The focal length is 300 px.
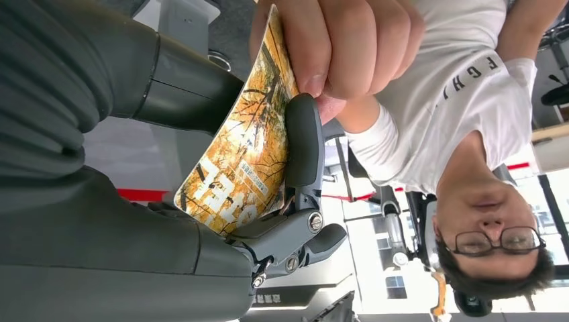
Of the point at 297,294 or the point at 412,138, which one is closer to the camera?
the point at 412,138

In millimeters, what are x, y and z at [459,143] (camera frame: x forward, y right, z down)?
(634, 375, -35)

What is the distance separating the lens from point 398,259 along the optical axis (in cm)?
144.3

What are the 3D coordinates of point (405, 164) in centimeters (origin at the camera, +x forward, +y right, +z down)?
(64.2, 26.2, 0.9)

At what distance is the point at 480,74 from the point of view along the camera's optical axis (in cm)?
64.2

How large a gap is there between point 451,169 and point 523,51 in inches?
13.09

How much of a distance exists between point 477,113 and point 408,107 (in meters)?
0.151

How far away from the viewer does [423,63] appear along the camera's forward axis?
0.634 meters

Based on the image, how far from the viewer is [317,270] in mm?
3642

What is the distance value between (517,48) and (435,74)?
23.1 cm

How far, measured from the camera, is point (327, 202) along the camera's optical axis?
3.957 m

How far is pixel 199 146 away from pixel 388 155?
0.752m

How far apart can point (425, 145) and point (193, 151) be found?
805 mm

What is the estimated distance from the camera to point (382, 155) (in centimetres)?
63.4

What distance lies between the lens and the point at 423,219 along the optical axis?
1.461 meters

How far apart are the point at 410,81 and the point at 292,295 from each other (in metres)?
3.418

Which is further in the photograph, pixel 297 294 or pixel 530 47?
pixel 297 294

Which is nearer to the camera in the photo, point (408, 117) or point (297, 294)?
point (408, 117)

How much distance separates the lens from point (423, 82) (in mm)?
627

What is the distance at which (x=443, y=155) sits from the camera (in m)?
0.632

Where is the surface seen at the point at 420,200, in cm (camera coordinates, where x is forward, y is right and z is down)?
(151.8, 69.4, 20.9)
